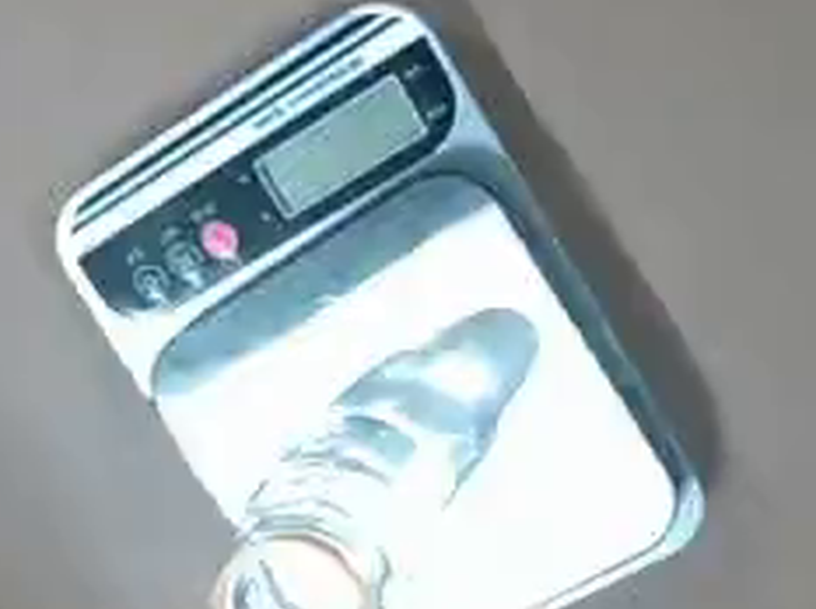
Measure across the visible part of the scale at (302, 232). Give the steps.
Actual size ≈ 14.0 cm
Opposite edges: (194, 467), (562, 250)
Apparent size = sqrt((562 - 194)^2 + (467 - 250)^2) = 427 px
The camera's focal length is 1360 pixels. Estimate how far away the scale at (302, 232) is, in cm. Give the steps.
Distance = focal length * actual size / apparent size = 1360 * 14.0 / 427 = 44.6 cm
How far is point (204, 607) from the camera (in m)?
0.507
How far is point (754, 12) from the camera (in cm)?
41.3
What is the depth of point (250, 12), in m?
0.442
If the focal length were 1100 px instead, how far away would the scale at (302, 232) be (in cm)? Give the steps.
Distance = focal length * actual size / apparent size = 1100 * 14.0 / 427 = 36.1 cm
